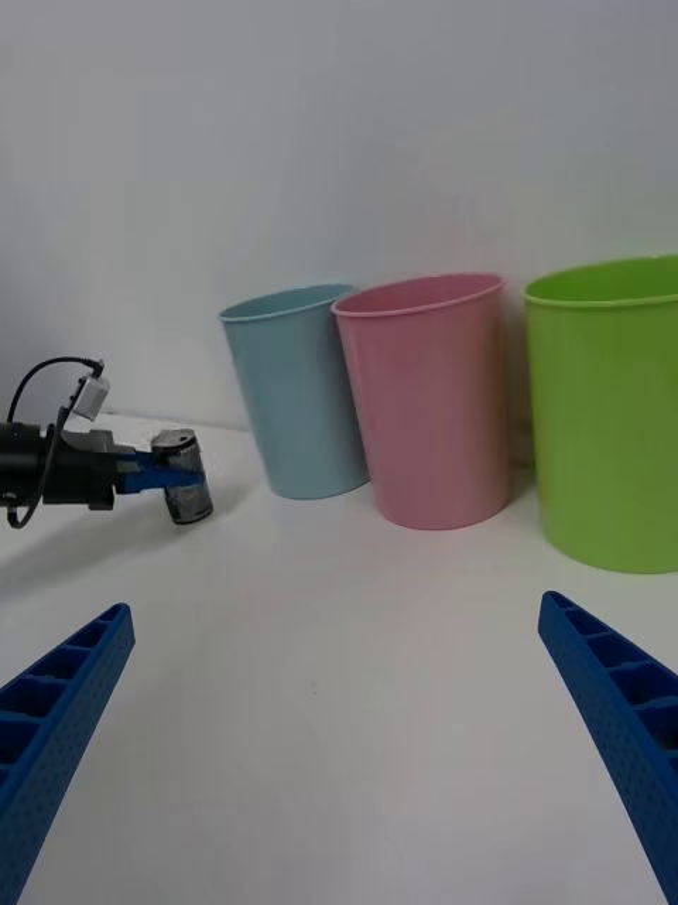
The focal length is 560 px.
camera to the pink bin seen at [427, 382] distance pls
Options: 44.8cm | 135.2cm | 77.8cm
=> 44.8cm
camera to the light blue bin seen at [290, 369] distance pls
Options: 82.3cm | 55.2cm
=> 55.2cm
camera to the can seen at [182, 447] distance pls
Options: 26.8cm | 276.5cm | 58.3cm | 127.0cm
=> 58.3cm
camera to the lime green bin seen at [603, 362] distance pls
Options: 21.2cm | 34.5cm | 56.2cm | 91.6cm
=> 34.5cm
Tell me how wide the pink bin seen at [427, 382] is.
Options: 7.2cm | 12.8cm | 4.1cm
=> 12.8cm
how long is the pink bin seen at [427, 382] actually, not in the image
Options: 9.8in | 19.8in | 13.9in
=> 9.8in
